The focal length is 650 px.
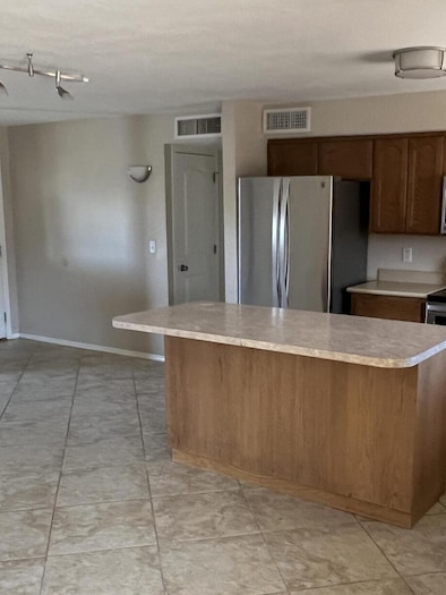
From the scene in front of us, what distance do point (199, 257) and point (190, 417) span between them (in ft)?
10.0

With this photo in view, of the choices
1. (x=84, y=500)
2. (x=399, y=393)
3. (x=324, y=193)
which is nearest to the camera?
(x=399, y=393)

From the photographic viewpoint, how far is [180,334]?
10.9 ft

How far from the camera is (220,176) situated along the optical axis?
22.0 ft

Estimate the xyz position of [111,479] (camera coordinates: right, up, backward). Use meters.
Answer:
(-0.63, -1.04, -3.68)

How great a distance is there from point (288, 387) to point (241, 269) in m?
2.14

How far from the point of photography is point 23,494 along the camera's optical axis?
11.6 ft

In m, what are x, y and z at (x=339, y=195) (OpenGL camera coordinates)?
(0.87, 0.76, -4.83)

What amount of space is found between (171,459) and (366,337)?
157 cm

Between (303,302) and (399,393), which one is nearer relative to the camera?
(399,393)

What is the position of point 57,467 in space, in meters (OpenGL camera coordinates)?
(-0.98, -1.01, -3.88)

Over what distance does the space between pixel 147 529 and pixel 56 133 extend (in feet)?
16.3

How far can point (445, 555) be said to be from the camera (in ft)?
8.94

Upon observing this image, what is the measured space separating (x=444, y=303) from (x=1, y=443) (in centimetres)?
313

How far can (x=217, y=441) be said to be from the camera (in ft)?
12.0

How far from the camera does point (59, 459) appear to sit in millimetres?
4002

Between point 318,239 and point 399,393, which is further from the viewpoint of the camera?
point 318,239

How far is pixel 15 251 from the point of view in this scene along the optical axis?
297 inches

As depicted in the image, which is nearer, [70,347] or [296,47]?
[296,47]

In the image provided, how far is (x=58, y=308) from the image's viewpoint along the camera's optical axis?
7248mm

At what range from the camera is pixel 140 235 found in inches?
254

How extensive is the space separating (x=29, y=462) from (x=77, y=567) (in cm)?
130

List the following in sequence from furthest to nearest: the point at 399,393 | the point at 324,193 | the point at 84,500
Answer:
the point at 324,193 > the point at 84,500 > the point at 399,393
